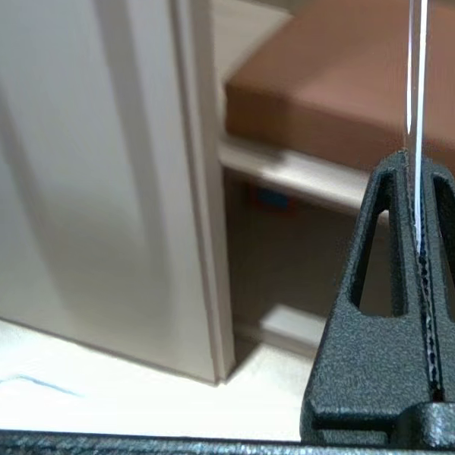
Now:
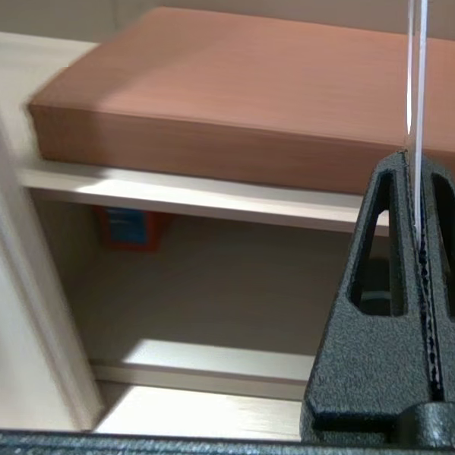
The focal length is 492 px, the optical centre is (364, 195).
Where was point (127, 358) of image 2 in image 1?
[263, 320]
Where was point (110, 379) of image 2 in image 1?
[245, 337]
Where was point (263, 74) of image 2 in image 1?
[448, 77]
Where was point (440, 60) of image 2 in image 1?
out of view
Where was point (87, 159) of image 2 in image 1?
[270, 142]
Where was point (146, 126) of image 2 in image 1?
[335, 122]
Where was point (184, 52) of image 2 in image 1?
[367, 39]
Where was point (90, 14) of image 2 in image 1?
out of view
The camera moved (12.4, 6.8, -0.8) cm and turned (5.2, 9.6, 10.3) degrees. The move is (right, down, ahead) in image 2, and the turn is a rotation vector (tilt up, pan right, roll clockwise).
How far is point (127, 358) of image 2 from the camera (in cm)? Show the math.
Match in image 1: (263, 320)
Lens distortion: small
Corrected for the turn = (263, 320) rotated by (-5.2, -9.6, -10.3) degrees = (200, 401)
Disparity in x = 200 - 127 = 73 px
Pixels from centre = 200 - 364 = -164 px
Depth = (focal length * move right - pixels from centre * move ahead) / disparity = (492 * 12.4 - (-164) * (-0.8)) / 73 = (6100.8 - 131.2) / 73 = 5969.6 / 73 = 81.8 cm
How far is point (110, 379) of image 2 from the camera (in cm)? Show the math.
Match in image 1: (245, 337)
Lens distortion: small
Corrected for the turn = (245, 337) rotated by (-5.2, -9.6, -10.3) degrees = (183, 425)
Disparity in x = 183 - 110 = 73 px
Pixels from centre = 183 - 364 = -181 px
Depth = (focal length * move right - pixels from centre * move ahead) / disparity = (492 * 12.4 - (-181) * (-0.8)) / 73 = (6100.8 - 144.8) / 73 = 5956 / 73 = 81.6 cm
